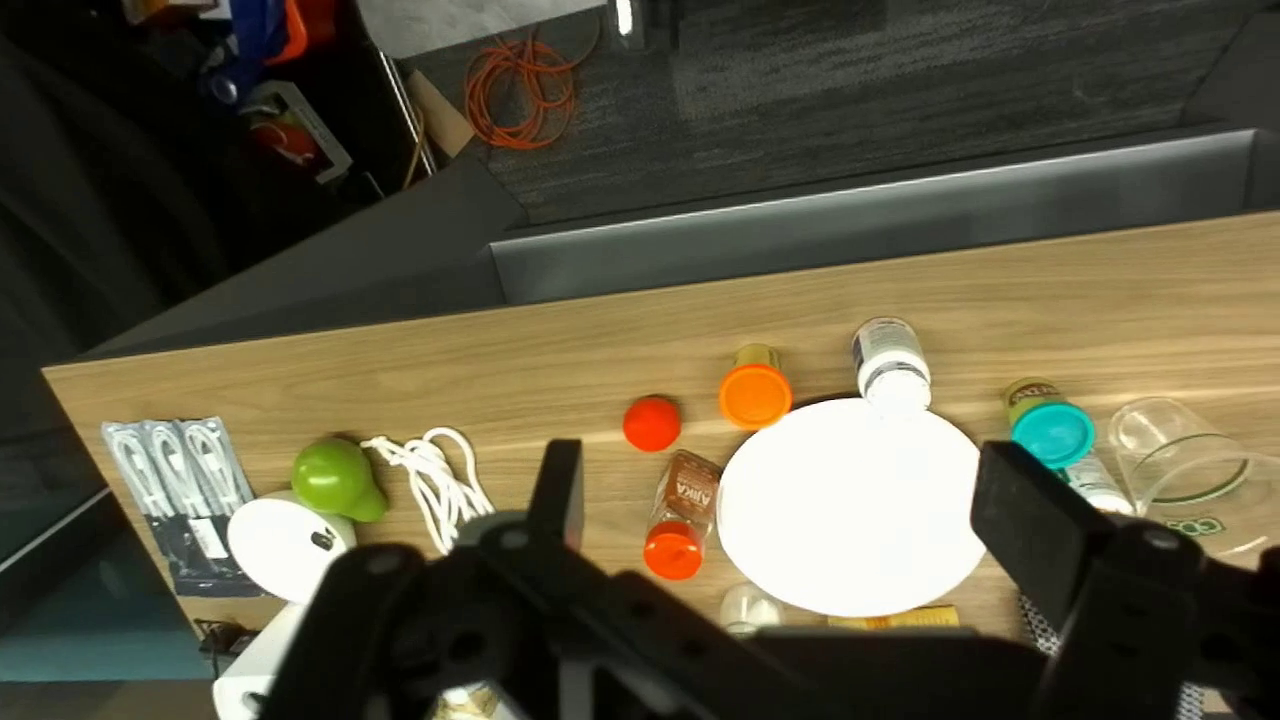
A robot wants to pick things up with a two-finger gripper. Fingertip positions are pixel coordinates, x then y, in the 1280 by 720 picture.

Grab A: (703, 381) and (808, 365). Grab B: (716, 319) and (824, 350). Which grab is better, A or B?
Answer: A

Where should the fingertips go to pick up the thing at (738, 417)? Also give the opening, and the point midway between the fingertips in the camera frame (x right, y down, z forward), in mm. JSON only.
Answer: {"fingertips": [[710, 375], [805, 385]], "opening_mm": 71, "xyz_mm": [86, 12, 552]}

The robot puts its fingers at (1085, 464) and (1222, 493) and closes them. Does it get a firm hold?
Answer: Yes

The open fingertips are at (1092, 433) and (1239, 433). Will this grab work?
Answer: Yes

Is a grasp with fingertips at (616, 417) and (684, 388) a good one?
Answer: Yes

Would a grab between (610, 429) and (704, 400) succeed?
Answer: Yes

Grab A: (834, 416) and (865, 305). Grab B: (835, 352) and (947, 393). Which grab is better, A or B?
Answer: B

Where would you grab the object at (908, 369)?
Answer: [[843, 383], [940, 361]]

